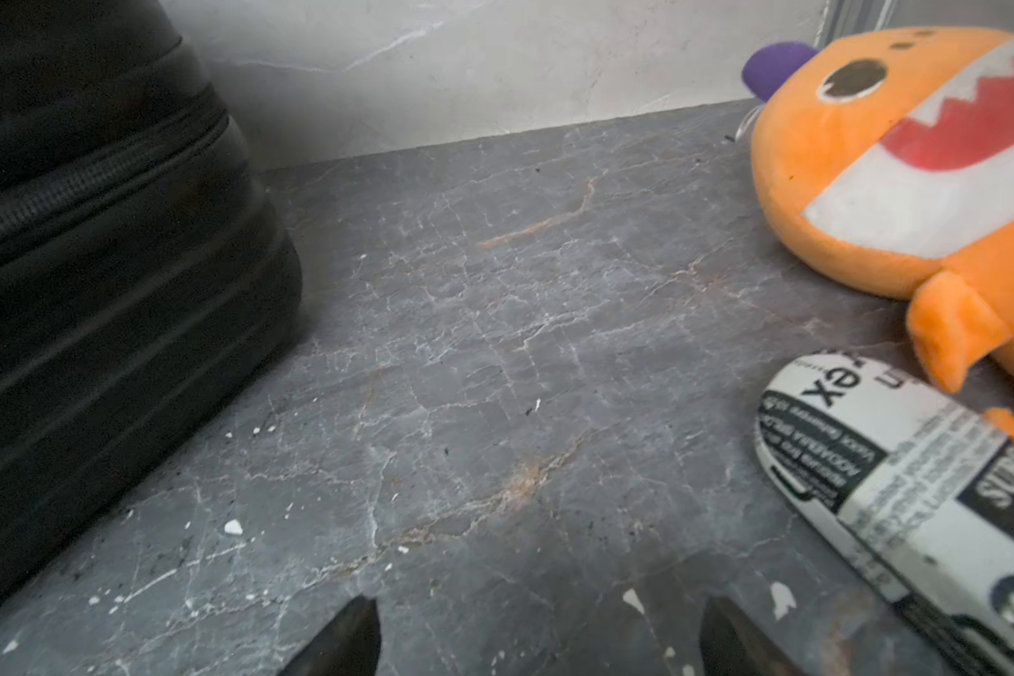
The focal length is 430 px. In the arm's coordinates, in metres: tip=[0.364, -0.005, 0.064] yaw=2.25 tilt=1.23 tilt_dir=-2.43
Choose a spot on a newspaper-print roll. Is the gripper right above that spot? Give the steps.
Newspaper-print roll: at (952, 517)
Where the gripper would land: (570, 671)
Error right in the picture ≈ 0.105 m
Error up in the picture ≈ 0.025 m
Picture right, in the arm's axes = (cos(yaw), sin(yaw)) = (cos(2.25), sin(2.25)) = (-0.628, 0.778)
Picture up, in the arm's axes = (-sin(yaw), cos(yaw)) = (-0.778, -0.628)
Move = error right × picture right + error up × picture up = 0.105 × (-0.628, 0.778) + 0.025 × (-0.778, -0.628) = (-0.085, 0.066) m
Goal = tip + move = (0.364, -0.005) + (-0.085, 0.066) = (0.279, 0.061) m
Length of the move = √((-0.085)² + 0.066²) = 0.108 m
Lined up (within 0.02 m)? 0.108 ≥ 0.02, so no
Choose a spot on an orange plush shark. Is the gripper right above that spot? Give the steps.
Orange plush shark: at (952, 184)
Where the gripper would land: (570, 671)
Error right in the picture ≈ 0.149 m
Error up in the picture ≈ 0.127 m
Picture right, in the arm's axes = (cos(yaw), sin(yaw)) = (cos(2.25), sin(2.25)) = (-0.628, 0.778)
Picture up, in the arm's axes = (-sin(yaw), cos(yaw)) = (-0.778, -0.628)
Move = error right × picture right + error up × picture up = 0.149 × (-0.628, 0.778) + 0.127 × (-0.778, -0.628) = (-0.192, 0.036) m
Goal = tip + move = (0.364, -0.005) + (-0.192, 0.036) = (0.172, 0.031) m
Length of the move = √((-0.192)² + 0.036²) = 0.195 m
Lined up (within 0.02 m)? 0.195 ≥ 0.02, so no
